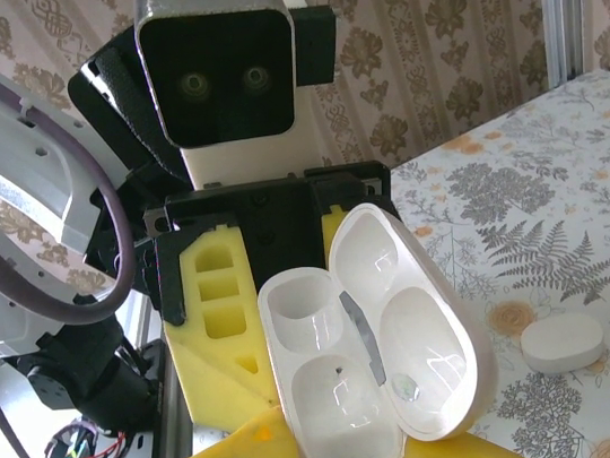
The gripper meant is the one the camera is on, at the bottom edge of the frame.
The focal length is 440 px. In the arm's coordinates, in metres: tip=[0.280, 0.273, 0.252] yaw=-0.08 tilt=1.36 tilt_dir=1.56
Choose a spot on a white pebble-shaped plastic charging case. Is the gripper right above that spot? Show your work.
White pebble-shaped plastic charging case: at (353, 406)
Where the gripper would land: (350, 439)
Offset right in the picture: about 0.004 m
Offset up in the picture: about -0.001 m
Picture right, in the arm's axes = (cos(yaw), sin(yaw)) = (cos(-0.08), sin(-0.08)) = (0.997, -0.080)
Picture up, in the arm's axes = (-sin(yaw), cos(yaw)) = (0.080, 0.997)
Move = offset right * picture right + offset up * picture up = 0.004 * (0.997, -0.080) + (-0.001) * (0.080, 0.997) = (0.004, -0.001) m
Target = tip + move = (0.280, 0.273) + (0.004, -0.001) = (0.284, 0.272) m
Distance to move = sqrt(0.004^2 + (-0.001)^2) = 0.004 m
Lined up (within 0.02 m)? 0.004 < 0.02, so yes
